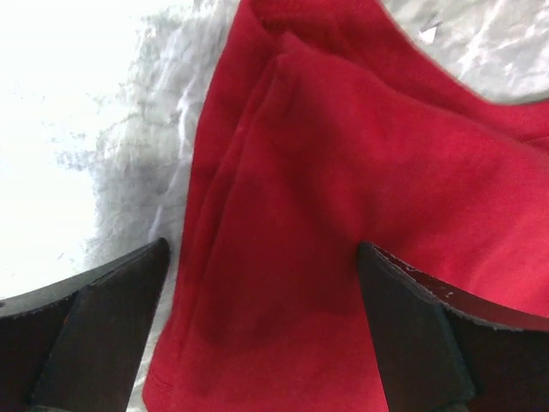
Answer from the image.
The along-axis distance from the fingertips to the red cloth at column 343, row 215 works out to 10mm.
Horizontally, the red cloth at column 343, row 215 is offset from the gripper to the right.
